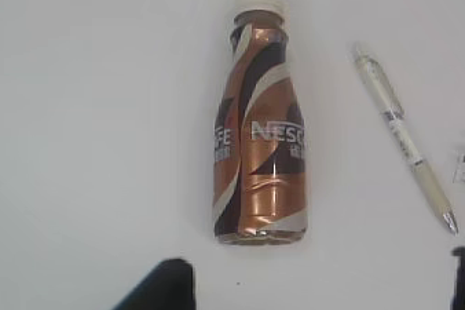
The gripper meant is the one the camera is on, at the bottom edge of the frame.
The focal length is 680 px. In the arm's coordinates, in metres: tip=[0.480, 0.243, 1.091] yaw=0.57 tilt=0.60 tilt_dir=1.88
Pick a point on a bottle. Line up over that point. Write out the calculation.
Bottle: at (259, 123)
Spot straight below the gripper: (229, 282)
Error right in the picture: about 0.011 m
Error up in the picture: about 0.094 m
Picture right, in the arm's axes = (cos(yaw), sin(yaw)) = (cos(0.57), sin(0.57)) = (0.842, 0.540)
Picture up, in the arm's axes = (-sin(yaw), cos(yaw)) = (-0.540, 0.842)
Move = error right * picture right + error up * picture up = 0.011 * (0.842, 0.540) + 0.094 * (-0.540, 0.842) = (-0.041, 0.085) m
Target = tip + move = (0.480, 0.243) + (-0.041, 0.085) = (0.439, 0.328) m
Distance to move = sqrt((-0.041)^2 + 0.085^2) = 0.094 m
Lined up to begin with (within 0.02 m)? 0.094 >= 0.02, so no
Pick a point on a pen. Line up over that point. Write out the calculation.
Pen: at (372, 73)
Spot straight below the gripper: (229, 282)
Error right in the picture: about 0.093 m
Error up in the picture: about 0.143 m
Picture right, in the arm's axes = (cos(yaw), sin(yaw)) = (cos(0.57), sin(0.57)) = (0.842, 0.540)
Picture up, in the arm's axes = (-sin(yaw), cos(yaw)) = (-0.540, 0.842)
Move = error right * picture right + error up * picture up = 0.093 * (0.842, 0.540) + 0.143 * (-0.540, 0.842) = (0.001, 0.171) m
Target = tip + move = (0.480, 0.243) + (0.001, 0.171) = (0.481, 0.414) m
Distance to move = sqrt(0.001^2 + 0.171^2) = 0.171 m
Lined up to begin with (within 0.02 m)? 0.171 >= 0.02, so no
